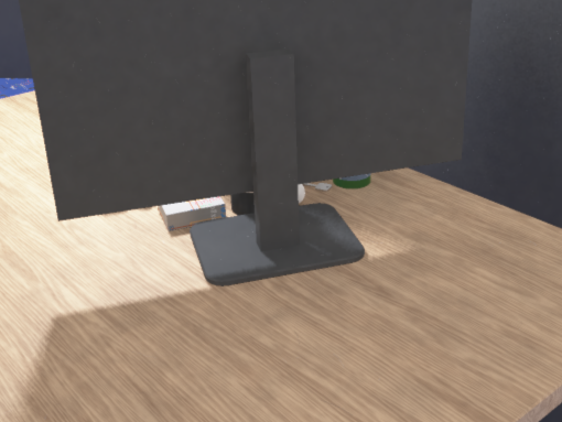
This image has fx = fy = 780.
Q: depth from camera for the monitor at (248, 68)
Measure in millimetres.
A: 951
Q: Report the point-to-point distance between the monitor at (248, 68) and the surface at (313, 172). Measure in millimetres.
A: 182
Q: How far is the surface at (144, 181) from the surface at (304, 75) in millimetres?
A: 245
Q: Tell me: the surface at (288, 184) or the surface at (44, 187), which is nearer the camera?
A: surface at (288, 184)
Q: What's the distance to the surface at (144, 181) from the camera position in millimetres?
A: 995
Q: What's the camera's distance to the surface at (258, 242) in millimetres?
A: 1064
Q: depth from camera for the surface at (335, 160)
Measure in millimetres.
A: 1056
